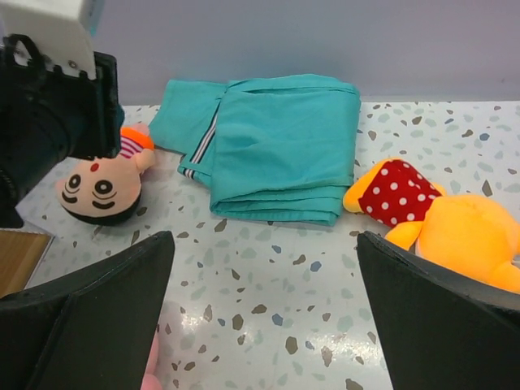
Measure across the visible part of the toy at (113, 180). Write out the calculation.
True size ≈ 16.5 cm
Edge pixels: (75, 217), (152, 143)
Size in the image = √((152 - 75)² + (217 - 143)²) = 107 px
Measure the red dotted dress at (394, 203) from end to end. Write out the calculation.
True size ≈ 7.3 cm
Edge pixels: (382, 222), (417, 171)
Size in the image = √((417 - 382)² + (222 - 171)²) = 62 px
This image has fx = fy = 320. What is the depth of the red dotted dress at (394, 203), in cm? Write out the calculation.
Distance = focal length · true size / size in the image = 320 · 7.3 / 62 = 37.7 cm
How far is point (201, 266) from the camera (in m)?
0.441
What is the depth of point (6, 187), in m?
0.200
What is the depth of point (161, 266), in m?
0.134
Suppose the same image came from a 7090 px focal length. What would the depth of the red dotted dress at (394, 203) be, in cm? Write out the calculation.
Distance = focal length · true size / size in the image = 7090 · 7.3 / 62 = 834.8 cm
